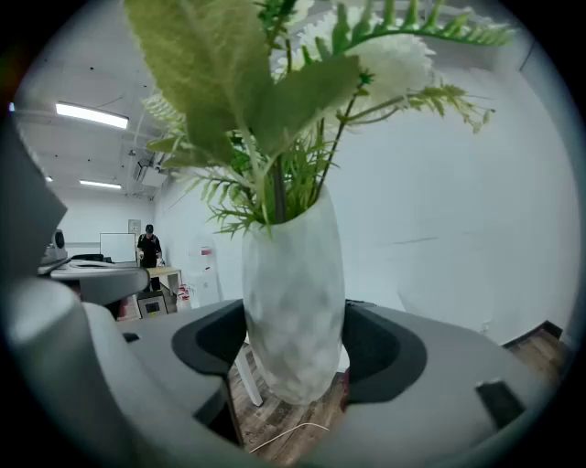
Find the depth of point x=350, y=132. 97.1 centimeters.
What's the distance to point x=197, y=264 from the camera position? 163.4 centimeters.
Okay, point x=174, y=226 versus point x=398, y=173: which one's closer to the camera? Point x=398, y=173.
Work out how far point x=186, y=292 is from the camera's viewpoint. 191.3 centimeters.
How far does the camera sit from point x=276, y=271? 6.6 centimeters.
